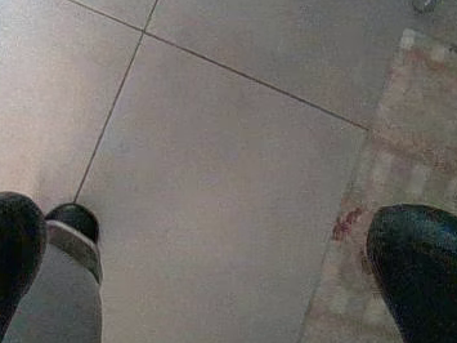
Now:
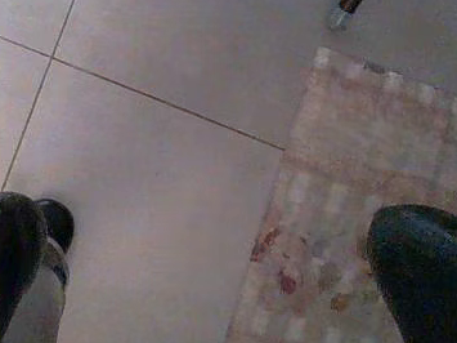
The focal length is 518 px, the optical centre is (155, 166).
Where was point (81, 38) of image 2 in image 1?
[173, 13]
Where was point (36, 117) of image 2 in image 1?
[127, 90]
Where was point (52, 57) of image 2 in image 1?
[144, 31]
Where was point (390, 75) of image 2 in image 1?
out of view
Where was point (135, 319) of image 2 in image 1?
[217, 293]
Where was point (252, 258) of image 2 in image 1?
[334, 237]
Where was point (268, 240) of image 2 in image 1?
[350, 219]
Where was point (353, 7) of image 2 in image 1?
out of view
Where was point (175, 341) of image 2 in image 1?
[255, 317]
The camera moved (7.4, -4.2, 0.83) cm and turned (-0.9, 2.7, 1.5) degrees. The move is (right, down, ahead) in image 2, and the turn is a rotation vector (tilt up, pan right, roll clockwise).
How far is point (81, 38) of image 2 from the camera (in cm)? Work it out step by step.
Match in image 1: (173, 13)
Lens distortion: small
With the camera's turn undone = (173, 13) rotated by (0.9, -2.7, -1.5) degrees = (144, 4)
Shift in x = 144 - 81 = 63 px
Pixels from centre = 144 - 155 = -11 px
Depth = (focal length · move right - pixels from centre · move ahead) / shift = (518 · 7.4 - (-11) · 0.83) / 63 = (3833.2 - (-9.13)) / 63 = 3842.33 / 63 = 61.0 cm
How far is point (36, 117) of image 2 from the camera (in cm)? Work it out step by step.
Match in image 1: (127, 90)
Lens distortion: small
With the camera's turn undone = (127, 90) rotated by (0.9, -2.7, -1.5) degrees = (100, 82)
Shift in x = 100 - 36 = 64 px
Pixels from centre = 100 - 155 = -55 px
Depth = (focal length · move right - pixels from centre · move ahead) / shift = (518 · 7.4 - (-55) · 0.83) / 64 = (3833.2 - (-45.65)) / 64 = 3878.85 / 64 = 60.6 cm
